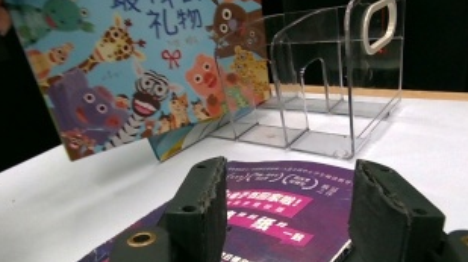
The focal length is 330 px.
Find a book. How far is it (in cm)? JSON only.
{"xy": [121, 49], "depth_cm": 34.8}
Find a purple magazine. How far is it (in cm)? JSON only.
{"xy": [287, 246], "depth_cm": 18.4}
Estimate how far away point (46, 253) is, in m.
0.300
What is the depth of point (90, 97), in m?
0.341
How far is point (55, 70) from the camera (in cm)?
31.8
